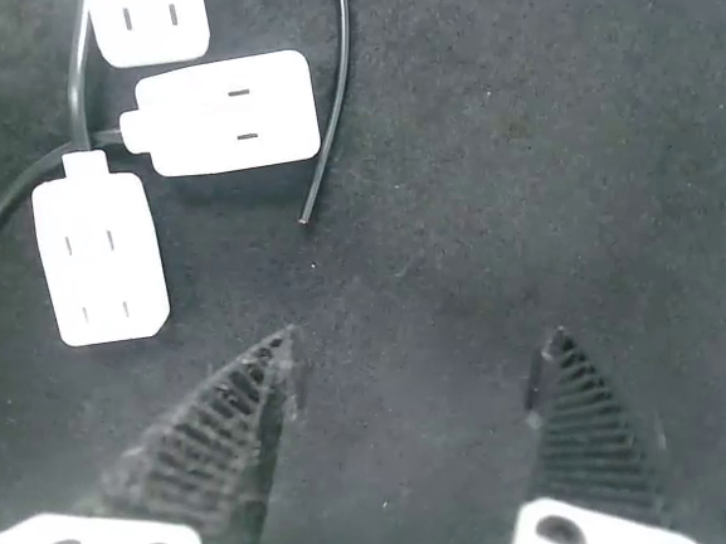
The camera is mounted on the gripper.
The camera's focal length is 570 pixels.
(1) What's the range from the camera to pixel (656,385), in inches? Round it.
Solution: About 9 in
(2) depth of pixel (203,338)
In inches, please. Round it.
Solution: About 8 in
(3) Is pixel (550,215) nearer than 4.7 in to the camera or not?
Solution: No
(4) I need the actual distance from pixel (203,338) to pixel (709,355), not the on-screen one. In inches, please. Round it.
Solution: About 8 in
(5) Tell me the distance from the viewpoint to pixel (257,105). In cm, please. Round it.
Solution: About 16 cm
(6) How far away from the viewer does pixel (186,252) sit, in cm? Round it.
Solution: About 19 cm
